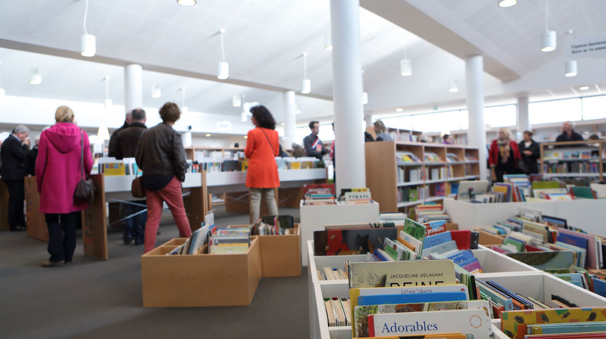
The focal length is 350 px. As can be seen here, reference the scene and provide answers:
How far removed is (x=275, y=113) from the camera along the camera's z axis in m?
16.0

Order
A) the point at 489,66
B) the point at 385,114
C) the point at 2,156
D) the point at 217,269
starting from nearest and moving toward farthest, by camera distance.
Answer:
the point at 217,269, the point at 2,156, the point at 489,66, the point at 385,114

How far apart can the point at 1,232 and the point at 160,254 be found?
16.0 ft

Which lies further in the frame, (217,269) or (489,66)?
(489,66)

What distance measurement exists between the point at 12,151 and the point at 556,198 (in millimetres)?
7163

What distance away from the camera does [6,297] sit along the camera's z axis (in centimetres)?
266

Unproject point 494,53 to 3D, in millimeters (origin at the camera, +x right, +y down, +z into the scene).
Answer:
(4313, -2611, 7855)

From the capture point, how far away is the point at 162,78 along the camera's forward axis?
11.3 m

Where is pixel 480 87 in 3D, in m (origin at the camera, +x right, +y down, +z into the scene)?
(3.94, -1.82, 7.75)

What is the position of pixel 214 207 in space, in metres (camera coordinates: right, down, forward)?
(-2.12, 0.91, 8.34)

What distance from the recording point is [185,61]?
7.80 metres

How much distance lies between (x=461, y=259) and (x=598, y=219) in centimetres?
229

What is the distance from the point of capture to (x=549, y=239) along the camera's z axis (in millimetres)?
2209

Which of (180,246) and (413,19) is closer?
(180,246)

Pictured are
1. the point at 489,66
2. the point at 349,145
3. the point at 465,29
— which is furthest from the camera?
the point at 489,66

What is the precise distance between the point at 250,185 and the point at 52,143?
194cm

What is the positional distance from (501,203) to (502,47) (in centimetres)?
632

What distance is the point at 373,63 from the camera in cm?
1138

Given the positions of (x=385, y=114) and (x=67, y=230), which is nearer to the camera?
(x=67, y=230)

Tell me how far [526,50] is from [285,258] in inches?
340

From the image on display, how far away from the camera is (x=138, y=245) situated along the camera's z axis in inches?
171

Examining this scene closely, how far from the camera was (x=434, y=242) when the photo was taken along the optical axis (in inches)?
67.3

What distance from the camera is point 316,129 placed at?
5.89m
